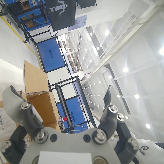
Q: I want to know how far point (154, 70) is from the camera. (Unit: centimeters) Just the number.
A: 401.7
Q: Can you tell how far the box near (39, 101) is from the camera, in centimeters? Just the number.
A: 51.7
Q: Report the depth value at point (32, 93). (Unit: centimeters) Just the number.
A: 28.3
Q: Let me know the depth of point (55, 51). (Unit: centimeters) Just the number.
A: 347.4
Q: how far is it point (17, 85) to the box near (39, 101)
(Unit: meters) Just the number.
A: 0.178
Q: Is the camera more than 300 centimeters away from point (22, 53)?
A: no
